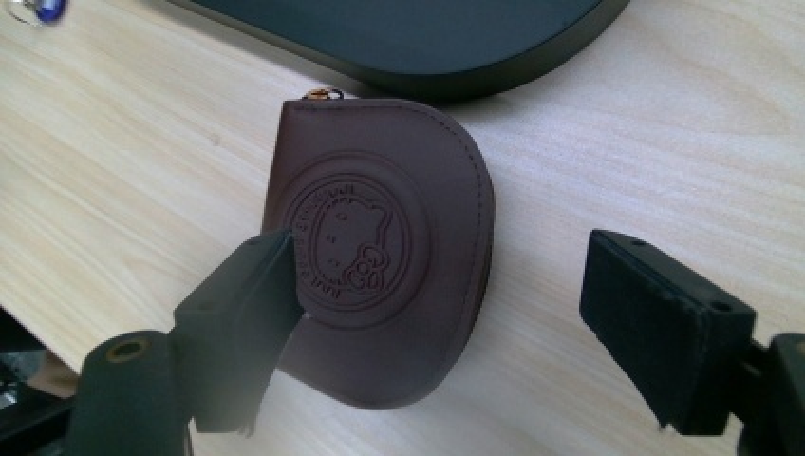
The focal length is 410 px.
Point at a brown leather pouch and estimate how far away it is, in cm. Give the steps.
Location: (380, 198)
Edge pixels: (377, 99), (377, 407)
Apparent size = 407 - 99 = 308 px
True size ~ 10.6 cm
Distance from the camera = focal length * true size / apparent size = 410 * 10.6 / 308 = 14.1 cm
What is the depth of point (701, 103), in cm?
13.7
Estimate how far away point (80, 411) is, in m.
0.051
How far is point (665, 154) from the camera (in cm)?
14.0
